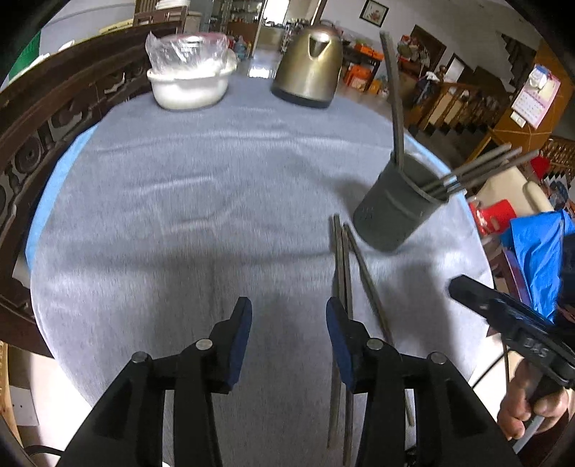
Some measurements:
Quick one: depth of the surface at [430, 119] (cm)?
227.7 cm
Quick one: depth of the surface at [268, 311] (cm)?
18.0 cm
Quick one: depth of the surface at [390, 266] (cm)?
23.9 cm
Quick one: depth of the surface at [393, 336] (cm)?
19.3 cm
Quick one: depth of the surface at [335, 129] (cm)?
40.0 cm
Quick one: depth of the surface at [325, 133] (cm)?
37.6 cm
